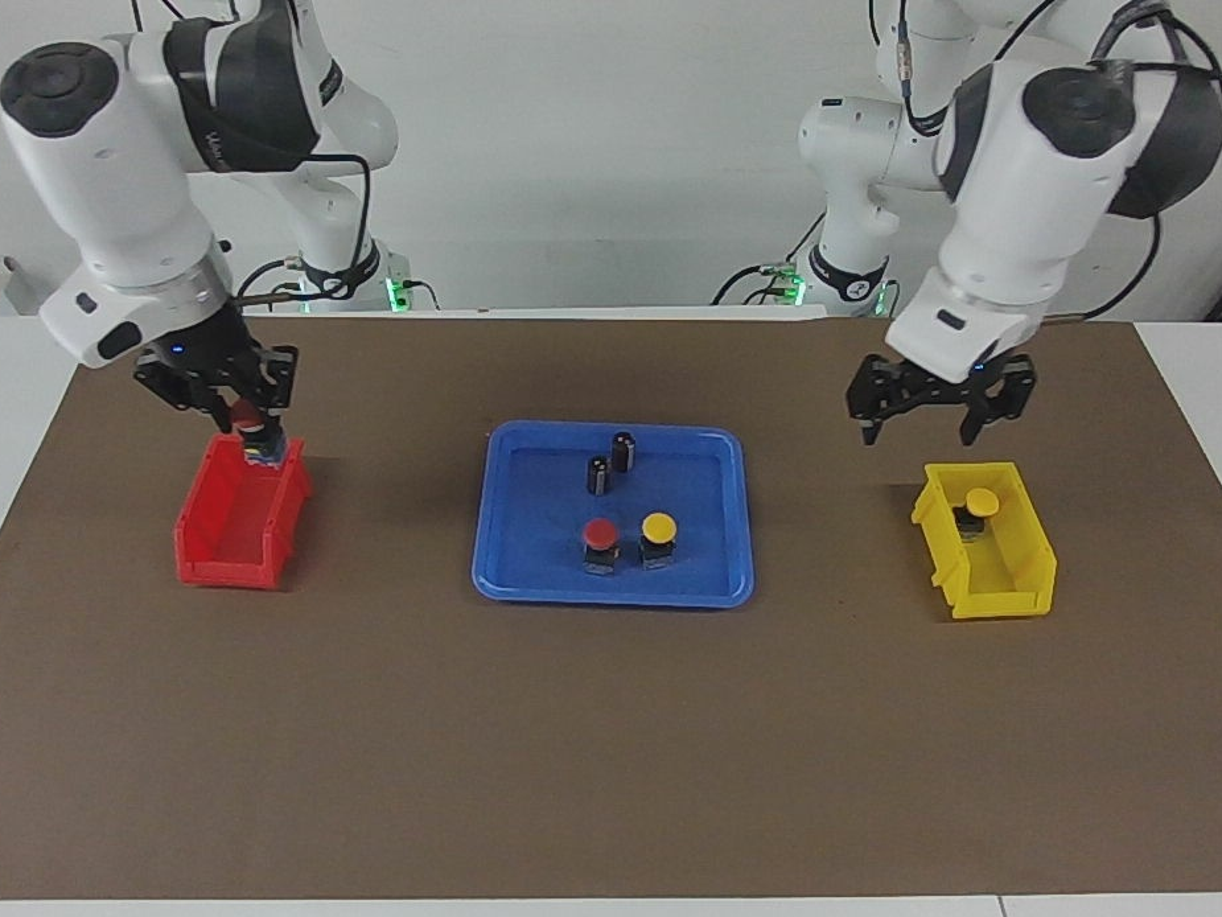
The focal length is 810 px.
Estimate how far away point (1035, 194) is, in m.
0.506
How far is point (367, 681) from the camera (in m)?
0.906
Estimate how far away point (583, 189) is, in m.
1.775
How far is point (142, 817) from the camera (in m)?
0.820
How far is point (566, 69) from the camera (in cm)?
156.1
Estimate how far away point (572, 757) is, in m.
0.862
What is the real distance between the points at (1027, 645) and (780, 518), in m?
0.316
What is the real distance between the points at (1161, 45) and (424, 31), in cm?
126.2
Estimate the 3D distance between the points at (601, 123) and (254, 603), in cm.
119.4
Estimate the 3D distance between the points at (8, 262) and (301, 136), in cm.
172.0
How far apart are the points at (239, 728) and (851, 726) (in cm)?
66.4
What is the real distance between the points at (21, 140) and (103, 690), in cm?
63.5
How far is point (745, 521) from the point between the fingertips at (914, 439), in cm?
27.5
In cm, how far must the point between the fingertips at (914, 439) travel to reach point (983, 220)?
27.8
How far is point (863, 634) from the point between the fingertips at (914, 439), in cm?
27.9
